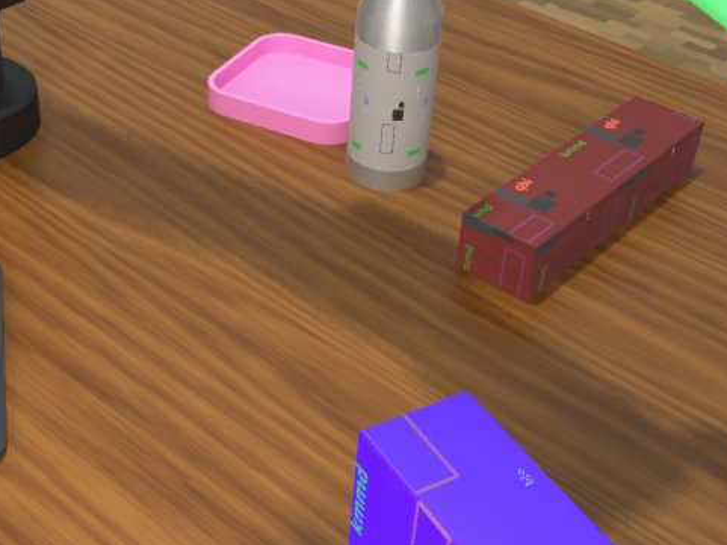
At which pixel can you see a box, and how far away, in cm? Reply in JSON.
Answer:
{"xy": [576, 197], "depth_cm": 71.5}

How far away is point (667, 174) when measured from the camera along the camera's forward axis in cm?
78.6

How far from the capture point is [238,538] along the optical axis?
543 mm

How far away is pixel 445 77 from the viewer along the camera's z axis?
0.907m

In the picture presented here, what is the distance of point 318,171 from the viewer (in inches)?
31.19

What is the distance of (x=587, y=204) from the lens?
2.328 ft

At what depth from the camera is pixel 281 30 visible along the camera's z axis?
95.4 cm

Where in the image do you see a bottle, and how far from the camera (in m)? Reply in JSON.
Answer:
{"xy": [395, 62], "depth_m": 0.723}

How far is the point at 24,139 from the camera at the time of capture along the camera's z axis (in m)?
0.786

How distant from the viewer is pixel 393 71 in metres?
0.727

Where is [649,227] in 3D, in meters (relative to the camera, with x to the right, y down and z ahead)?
(0.177, -0.028, 0.766)

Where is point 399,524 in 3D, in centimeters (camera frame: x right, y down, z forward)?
(1.0, 7.1, 34.1)

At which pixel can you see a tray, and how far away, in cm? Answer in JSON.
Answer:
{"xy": [287, 88], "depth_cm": 87.3}
